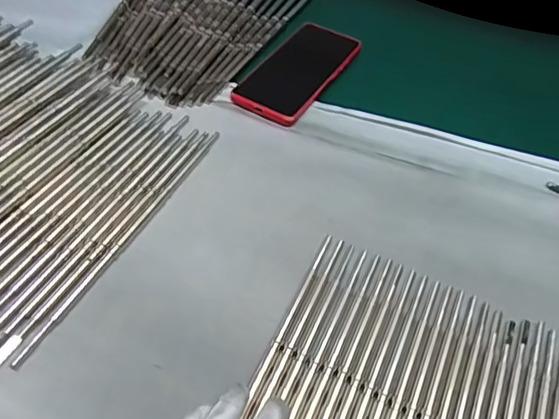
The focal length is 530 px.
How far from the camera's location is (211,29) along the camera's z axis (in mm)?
594

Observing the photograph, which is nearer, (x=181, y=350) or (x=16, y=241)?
(x=181, y=350)

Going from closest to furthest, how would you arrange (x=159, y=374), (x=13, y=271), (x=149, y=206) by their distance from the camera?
(x=159, y=374), (x=13, y=271), (x=149, y=206)

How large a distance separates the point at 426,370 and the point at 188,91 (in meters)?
0.350

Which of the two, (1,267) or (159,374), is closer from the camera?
(159,374)

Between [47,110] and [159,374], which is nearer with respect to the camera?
[159,374]

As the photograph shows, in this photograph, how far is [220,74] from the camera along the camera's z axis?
56.0 cm

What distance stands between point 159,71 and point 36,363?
12.44 inches

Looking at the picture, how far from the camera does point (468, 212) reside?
0.459m

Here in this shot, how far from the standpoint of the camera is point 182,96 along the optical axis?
53.6 cm

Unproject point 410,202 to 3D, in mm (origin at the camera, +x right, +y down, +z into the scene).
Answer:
(116, -6, 463)

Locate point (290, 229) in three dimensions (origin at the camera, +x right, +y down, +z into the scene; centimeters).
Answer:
(0.9, 1.7, 44.3)

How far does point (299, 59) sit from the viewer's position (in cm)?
57.4

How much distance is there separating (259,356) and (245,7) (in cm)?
43.4

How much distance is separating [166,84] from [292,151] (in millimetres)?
154

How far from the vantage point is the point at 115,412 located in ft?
1.122

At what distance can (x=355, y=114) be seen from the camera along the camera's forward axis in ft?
1.776

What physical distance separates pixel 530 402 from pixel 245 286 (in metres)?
0.216

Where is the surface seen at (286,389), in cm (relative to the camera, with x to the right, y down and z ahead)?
(0.5, 12.1, 35.3)

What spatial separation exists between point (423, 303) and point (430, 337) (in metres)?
0.028

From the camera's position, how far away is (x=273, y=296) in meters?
0.402

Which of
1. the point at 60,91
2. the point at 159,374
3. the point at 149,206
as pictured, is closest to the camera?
the point at 159,374

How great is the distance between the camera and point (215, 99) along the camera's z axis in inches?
21.35
